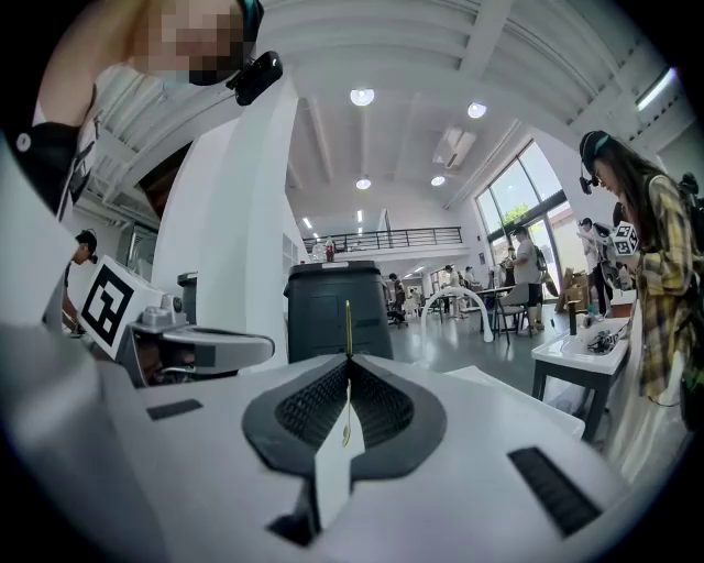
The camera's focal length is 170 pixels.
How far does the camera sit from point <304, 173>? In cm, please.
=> about 536 centimetres
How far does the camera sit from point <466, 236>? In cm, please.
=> about 541 centimetres
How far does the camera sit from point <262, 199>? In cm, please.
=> about 52 centimetres
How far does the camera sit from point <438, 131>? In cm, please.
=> about 347 centimetres
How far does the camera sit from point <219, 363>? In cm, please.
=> about 11 centimetres
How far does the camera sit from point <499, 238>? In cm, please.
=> about 417 centimetres
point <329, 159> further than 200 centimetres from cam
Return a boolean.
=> true
